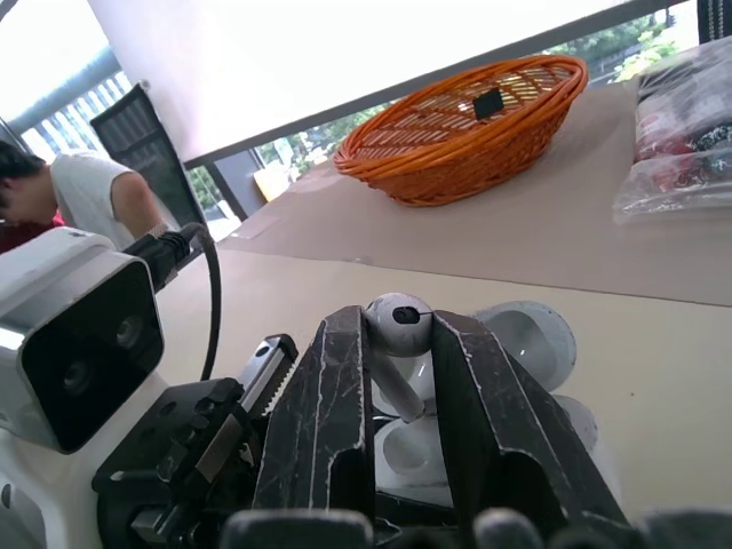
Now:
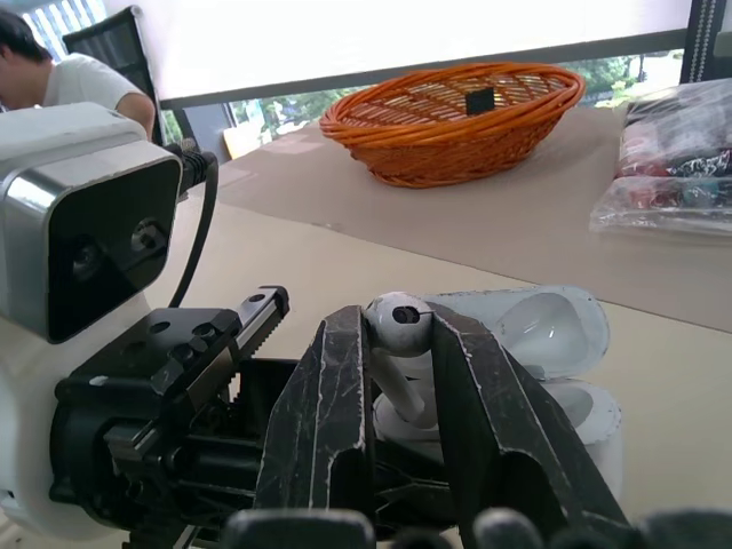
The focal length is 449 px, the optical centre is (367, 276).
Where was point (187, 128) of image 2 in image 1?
[219, 179]
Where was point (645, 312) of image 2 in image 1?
[684, 303]
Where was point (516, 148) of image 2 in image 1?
[528, 148]
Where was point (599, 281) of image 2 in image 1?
[632, 276]
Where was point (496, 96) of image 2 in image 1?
[504, 95]
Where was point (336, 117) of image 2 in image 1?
[349, 151]
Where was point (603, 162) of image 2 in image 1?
[623, 143]
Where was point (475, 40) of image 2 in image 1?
[476, 39]
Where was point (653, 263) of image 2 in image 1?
[688, 247]
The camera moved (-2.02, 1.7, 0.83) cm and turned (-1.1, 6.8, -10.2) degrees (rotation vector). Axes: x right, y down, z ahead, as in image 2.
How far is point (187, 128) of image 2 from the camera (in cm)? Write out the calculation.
Same point in image 1: (219, 179)
Lens distortion: small
Corrected for the turn = (219, 179) rotated by (1.1, -6.8, 10.2) degrees = (178, 134)
Parallax in x = 178 - 187 = -9 px, too small to triangulate
Depth by eye ~ 128.5 cm
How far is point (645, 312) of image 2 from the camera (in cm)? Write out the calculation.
Same point in image 1: (684, 303)
Lens distortion: small
Corrected for the turn = (684, 303) rotated by (1.1, -6.8, 10.2) degrees = (602, 340)
Parallax in x = 602 - 645 = -43 px
Pixels from centre = 602 - 367 = 235 px
Depth = (focal length * move right - pixels from centre * move ahead) / parallax = (449 * (-2.02) - 235 * 0.83) / (-43) = (-906.98 - 195.05) / (-43) = -1102.03 / (-43) = 25.6 cm
